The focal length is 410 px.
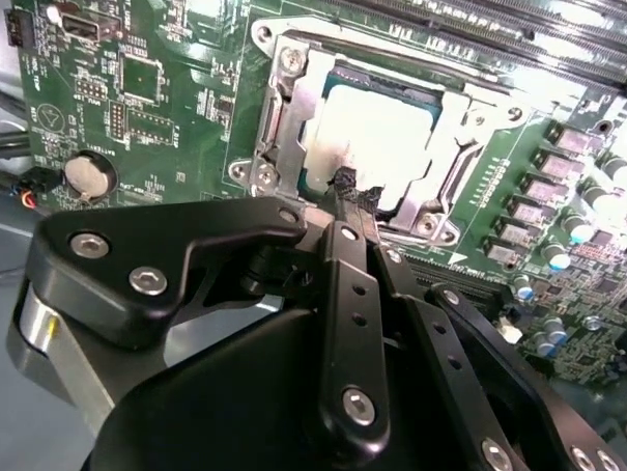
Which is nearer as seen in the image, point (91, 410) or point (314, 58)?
point (91, 410)

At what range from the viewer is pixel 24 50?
161 millimetres

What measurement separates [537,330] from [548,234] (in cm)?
5.5

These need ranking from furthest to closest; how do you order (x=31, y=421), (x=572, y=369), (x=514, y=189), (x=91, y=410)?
(x=572, y=369), (x=514, y=189), (x=31, y=421), (x=91, y=410)

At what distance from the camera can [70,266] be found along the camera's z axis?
0.218 ft

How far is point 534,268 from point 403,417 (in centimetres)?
13.6

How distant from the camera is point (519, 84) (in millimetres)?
141

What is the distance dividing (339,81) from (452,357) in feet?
0.333

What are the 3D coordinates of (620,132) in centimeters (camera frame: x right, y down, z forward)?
(11.0, -3.7, 14.6)

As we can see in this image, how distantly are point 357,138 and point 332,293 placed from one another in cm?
8.2

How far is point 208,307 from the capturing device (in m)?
0.100

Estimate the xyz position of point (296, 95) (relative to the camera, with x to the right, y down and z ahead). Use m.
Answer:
(-0.006, -0.050, 0.149)

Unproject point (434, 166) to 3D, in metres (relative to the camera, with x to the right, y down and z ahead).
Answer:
(0.046, -0.026, 0.156)

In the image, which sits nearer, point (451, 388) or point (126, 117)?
point (451, 388)

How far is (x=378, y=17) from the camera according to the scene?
0.135m

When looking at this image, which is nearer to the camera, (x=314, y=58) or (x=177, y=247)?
(x=177, y=247)

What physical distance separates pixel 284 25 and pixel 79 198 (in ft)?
0.398

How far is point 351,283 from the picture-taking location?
0.093 meters

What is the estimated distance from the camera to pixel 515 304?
17.9 centimetres

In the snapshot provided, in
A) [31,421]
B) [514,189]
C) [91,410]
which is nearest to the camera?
[91,410]

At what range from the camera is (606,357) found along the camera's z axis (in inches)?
7.98

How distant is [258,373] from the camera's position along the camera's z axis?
0.227 feet
